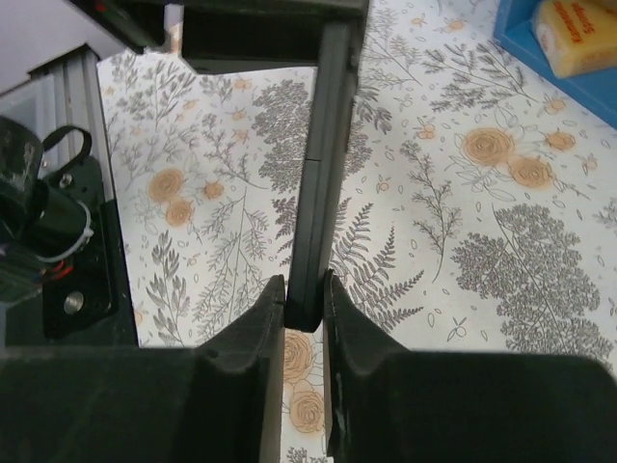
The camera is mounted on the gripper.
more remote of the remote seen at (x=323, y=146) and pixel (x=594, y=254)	pixel (x=594, y=254)
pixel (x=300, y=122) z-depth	37.6 cm
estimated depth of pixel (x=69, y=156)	43.1 cm
